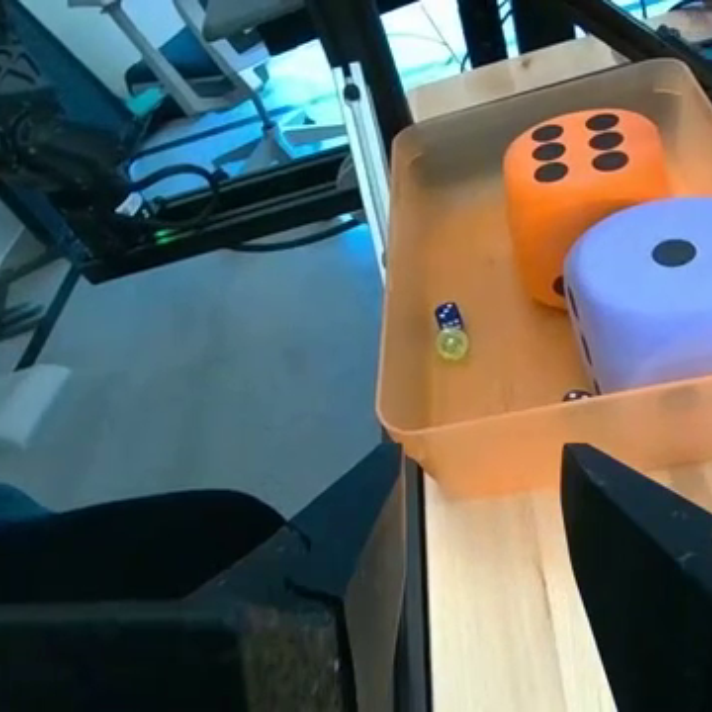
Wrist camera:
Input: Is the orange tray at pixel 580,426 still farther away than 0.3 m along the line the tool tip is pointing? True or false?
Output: False.
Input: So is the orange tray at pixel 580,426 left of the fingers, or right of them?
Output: Hmm, right.
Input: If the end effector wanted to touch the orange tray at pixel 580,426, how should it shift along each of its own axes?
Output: It's 0.047 m right, 0.060 m down and 0.129 m forward.
